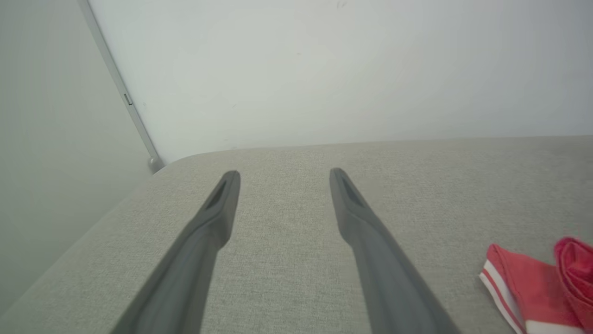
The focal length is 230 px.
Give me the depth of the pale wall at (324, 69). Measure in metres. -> Approximately 0.582 m.
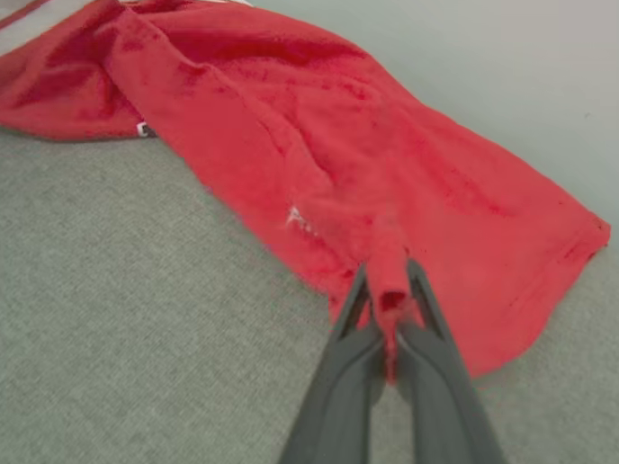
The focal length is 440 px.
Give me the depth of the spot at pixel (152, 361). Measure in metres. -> Approximately 0.186 m.
